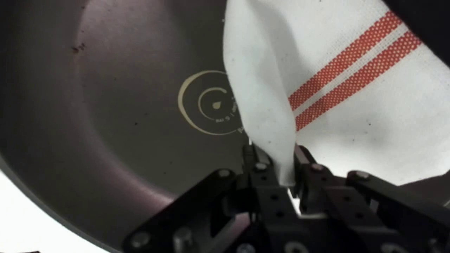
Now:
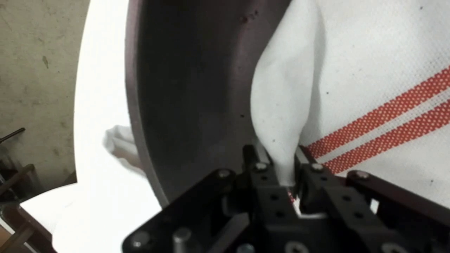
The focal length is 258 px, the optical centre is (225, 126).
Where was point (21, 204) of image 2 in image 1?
out of view
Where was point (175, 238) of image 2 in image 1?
on the gripper
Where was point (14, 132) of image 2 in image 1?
out of view
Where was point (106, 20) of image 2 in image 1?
out of view
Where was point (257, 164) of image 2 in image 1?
on the gripper
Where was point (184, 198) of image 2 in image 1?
on the gripper
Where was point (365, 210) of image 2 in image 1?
on the gripper
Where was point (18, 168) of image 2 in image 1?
out of view
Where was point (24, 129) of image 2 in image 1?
out of view
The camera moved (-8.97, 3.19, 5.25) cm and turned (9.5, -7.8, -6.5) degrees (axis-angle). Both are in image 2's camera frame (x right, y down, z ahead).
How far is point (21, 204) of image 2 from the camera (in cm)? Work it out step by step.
In image 1: out of view, so can't triangulate
Depth: about 88.4 cm
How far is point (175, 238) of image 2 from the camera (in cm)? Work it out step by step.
In image 1: it moves with the camera, so can't triangulate
Depth: about 8.3 cm
